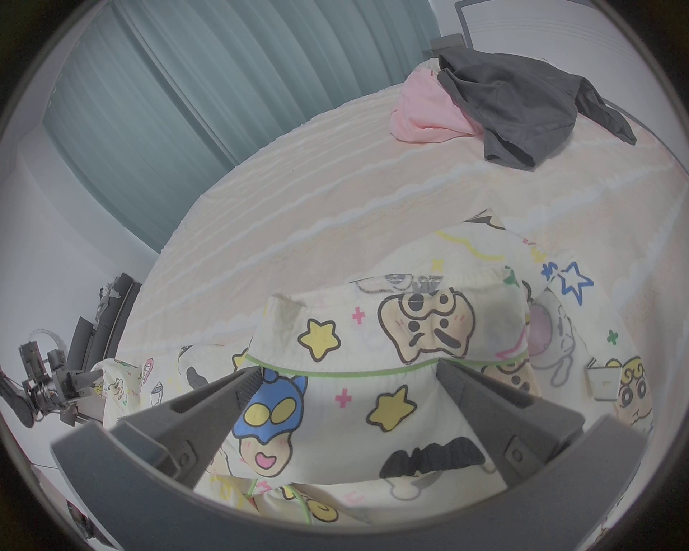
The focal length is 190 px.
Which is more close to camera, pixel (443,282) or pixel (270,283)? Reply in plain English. Closer: pixel (443,282)
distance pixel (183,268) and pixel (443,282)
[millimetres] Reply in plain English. ~463 mm
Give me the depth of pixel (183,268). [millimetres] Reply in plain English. Somewhere near 325 mm.
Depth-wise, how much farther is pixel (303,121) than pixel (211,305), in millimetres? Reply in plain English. Pixel (303,121) is 818 mm farther back.
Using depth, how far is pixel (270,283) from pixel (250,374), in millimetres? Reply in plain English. Around 96 mm.
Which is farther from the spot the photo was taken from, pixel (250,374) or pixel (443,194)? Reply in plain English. It would be pixel (443,194).
